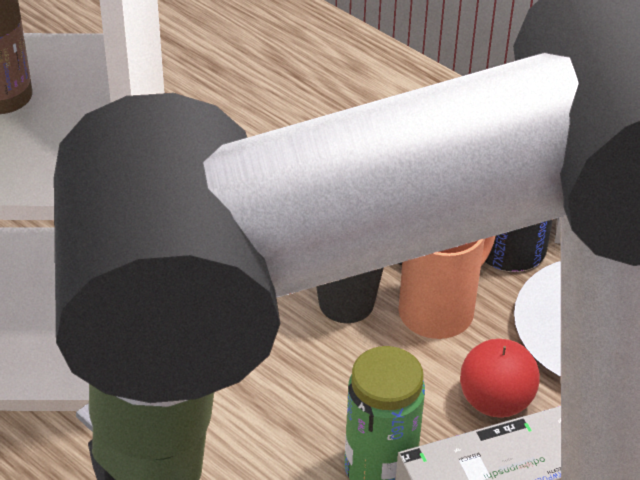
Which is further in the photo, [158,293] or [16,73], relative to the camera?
[16,73]

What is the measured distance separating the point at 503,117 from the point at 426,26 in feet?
4.593

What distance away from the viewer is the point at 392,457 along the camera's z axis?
1.231 meters

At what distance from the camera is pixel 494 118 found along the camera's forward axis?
2.001 feet

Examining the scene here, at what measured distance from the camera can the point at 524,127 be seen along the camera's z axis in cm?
60.8

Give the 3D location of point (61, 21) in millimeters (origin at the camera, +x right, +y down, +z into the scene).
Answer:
(-306, -258, 1738)

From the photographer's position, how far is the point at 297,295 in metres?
1.438

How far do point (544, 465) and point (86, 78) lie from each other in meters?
0.506

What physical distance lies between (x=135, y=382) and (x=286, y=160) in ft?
0.378

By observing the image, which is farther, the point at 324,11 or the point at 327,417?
the point at 324,11

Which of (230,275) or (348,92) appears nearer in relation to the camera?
(230,275)

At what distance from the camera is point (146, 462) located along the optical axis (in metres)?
0.720

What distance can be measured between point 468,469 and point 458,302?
0.685 ft

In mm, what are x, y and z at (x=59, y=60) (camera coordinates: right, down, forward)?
(-226, -156, 1275)

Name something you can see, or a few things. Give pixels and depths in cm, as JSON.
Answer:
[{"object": "jar", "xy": [382, 412], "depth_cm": 119.2}]

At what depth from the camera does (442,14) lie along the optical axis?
1953 millimetres

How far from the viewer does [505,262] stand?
1.451 m

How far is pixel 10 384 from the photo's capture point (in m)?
1.334
